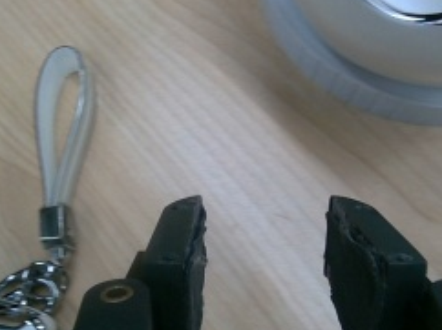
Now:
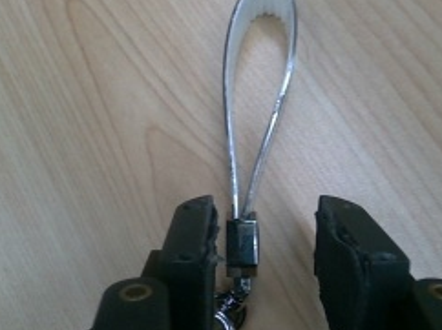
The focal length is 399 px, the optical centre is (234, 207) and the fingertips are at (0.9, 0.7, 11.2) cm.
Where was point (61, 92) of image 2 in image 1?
out of view
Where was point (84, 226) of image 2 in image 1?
out of view
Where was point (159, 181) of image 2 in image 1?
[3, 195]
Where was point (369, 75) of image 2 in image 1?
[151, 105]
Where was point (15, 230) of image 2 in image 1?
out of view
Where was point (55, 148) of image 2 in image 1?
out of view
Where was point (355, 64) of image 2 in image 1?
[140, 98]
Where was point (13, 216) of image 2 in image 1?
out of view
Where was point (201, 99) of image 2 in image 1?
[32, 134]
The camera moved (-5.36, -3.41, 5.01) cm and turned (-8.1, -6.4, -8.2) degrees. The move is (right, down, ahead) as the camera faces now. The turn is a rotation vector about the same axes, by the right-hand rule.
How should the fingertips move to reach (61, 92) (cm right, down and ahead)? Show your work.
In image 1: out of view, so can't triangulate
Depth ≈ 13.4 cm
Right of the camera = (x - centre x) * depth / focal length = (61 - 234) * 13.4 / 399 = -5.8 cm
Down from the camera = (y - centre y) * depth / focal length = (92 - 207) * 13.4 / 399 = -3.9 cm
Offset = (right, down, depth) - fingertips = (-5.8, -3.9, 13.4) - (0.9, 0.7, 11.2) = (-6.7, -4.6, 2.2) cm
Between the fingers? no
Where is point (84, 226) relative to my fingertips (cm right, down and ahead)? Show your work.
In image 1: out of view, so can't triangulate
Depth ≈ 12.6 cm
Right of the camera = (x - centre x) * depth / focal length = (84 - 234) * 12.6 / 399 = -4.7 cm
Down from the camera = (y - centre y) * depth / focal length = (226 - 207) * 12.6 / 399 = 0.6 cm
Offset = (right, down, depth) - fingertips = (-4.7, 0.6, 12.6) - (0.9, 0.7, 11.2) = (-5.6, -0.1, 1.4) cm
Between the fingers? no
